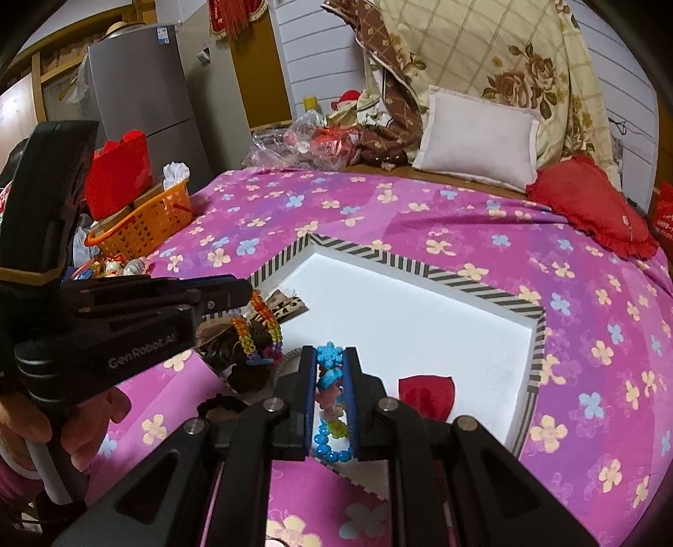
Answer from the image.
Which sits further from the lens, point (305, 325) or point (256, 295)?
Answer:
point (305, 325)
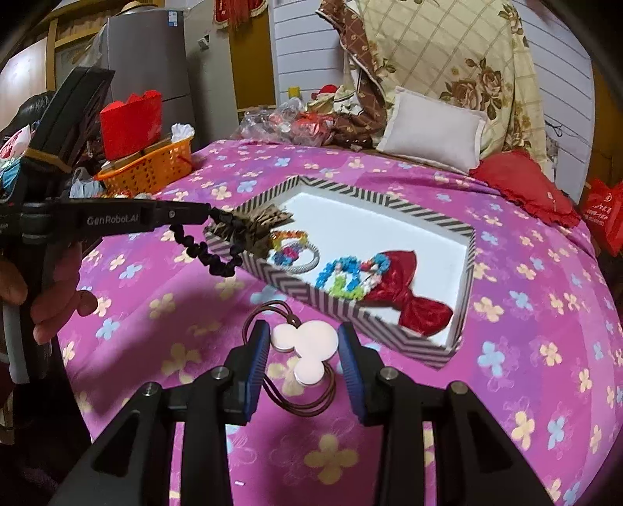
Which sits further from the lens, point (284, 278) or point (498, 201)?
Answer:
point (498, 201)
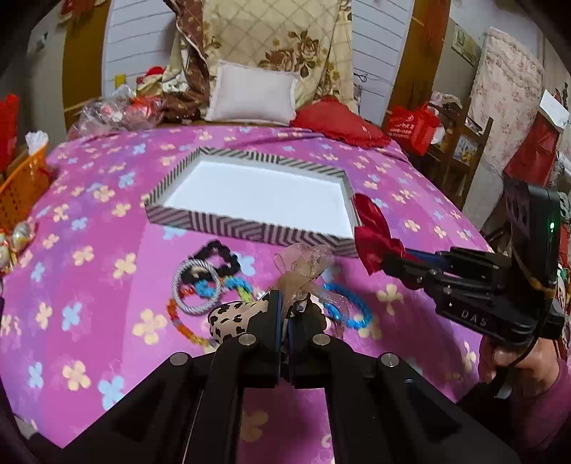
Which sits further from the lens, point (207, 313) or point (230, 359)?
Answer:
point (207, 313)
